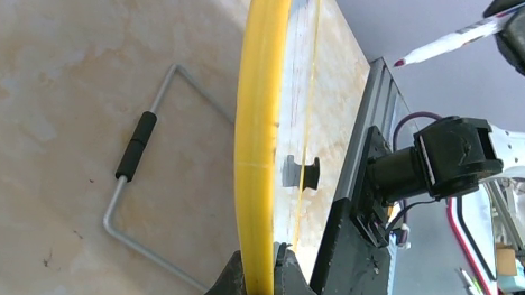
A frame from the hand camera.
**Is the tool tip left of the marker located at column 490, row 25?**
yes

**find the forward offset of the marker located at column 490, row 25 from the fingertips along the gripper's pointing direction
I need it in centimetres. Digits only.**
16.9

